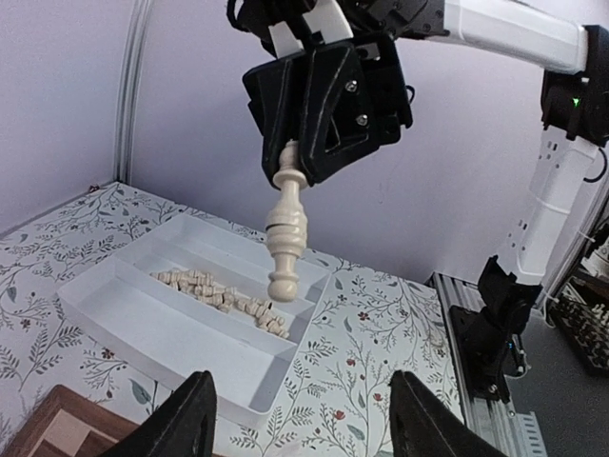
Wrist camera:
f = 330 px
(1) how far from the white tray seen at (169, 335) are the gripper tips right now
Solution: approx 289 mm
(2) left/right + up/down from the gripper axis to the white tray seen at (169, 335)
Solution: 149 mm left, 168 mm down
